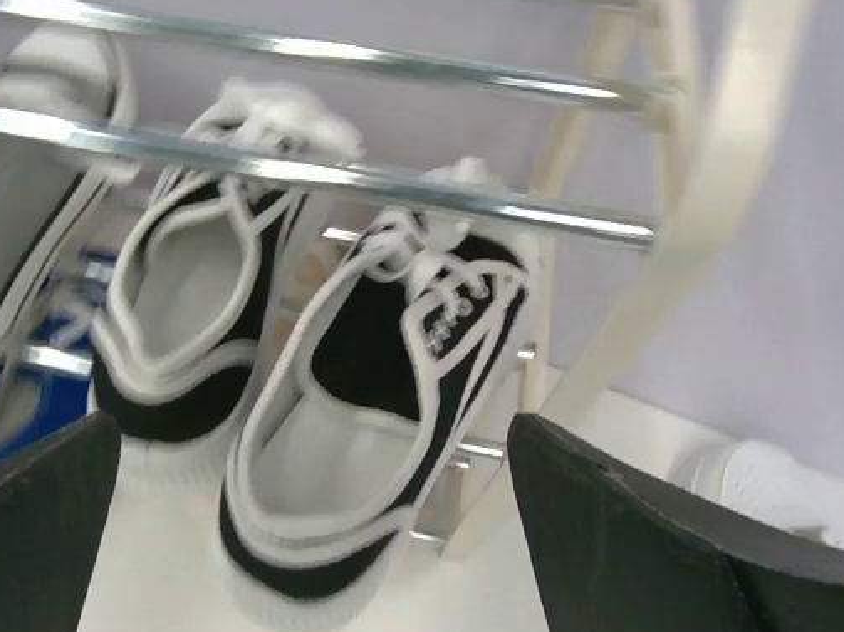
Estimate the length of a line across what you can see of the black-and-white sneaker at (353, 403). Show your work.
True size ≈ 7.6 cm
Edge pixels: (280, 359), (447, 460)
Apparent size = sqrt((447 - 280)^2 + (460 - 359)^2) = 195 px
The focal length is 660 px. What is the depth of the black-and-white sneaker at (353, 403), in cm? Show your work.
Depth = focal length * true size / apparent size = 660 * 7.6 / 195 = 25.7 cm
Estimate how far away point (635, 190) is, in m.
0.38
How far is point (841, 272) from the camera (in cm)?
37.7
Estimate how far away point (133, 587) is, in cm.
45.7
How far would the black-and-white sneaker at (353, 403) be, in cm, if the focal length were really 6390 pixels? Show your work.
Depth = focal length * true size / apparent size = 6390 * 7.6 / 195 = 249.0 cm
